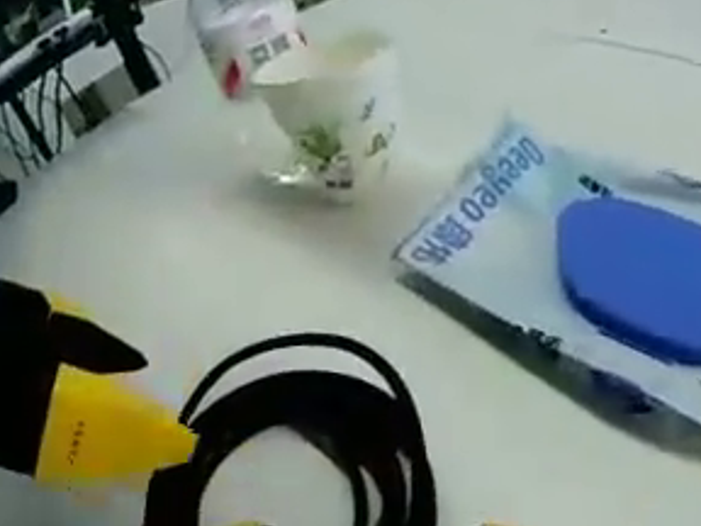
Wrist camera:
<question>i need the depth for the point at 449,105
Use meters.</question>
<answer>0.344</answer>
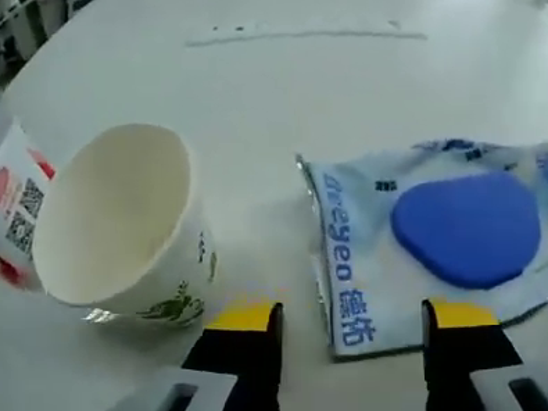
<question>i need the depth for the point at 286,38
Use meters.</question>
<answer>0.289</answer>
